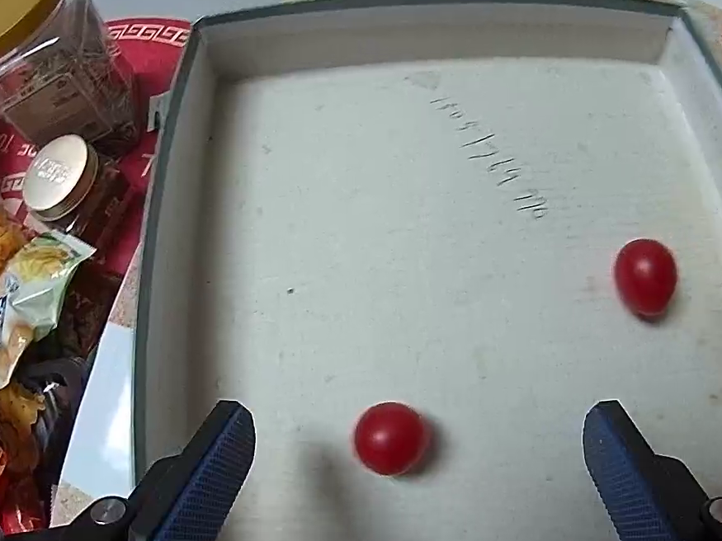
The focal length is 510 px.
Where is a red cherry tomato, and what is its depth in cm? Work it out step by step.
Position in the image: (394, 438)
Opposite edges: (363, 464), (416, 411)
Span in the image = √((416 − 363)² + (464 − 411)²) = 75 px
Physical span ≈ 2.0 cm
Depth = focal length × physical span / span in the image = 510 × 2.0 / 75 = 13.6 cm
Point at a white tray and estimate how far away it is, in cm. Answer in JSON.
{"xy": [338, 252], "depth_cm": 16.5}
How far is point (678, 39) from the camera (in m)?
0.190
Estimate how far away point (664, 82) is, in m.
0.204
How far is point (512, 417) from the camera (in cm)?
14.5
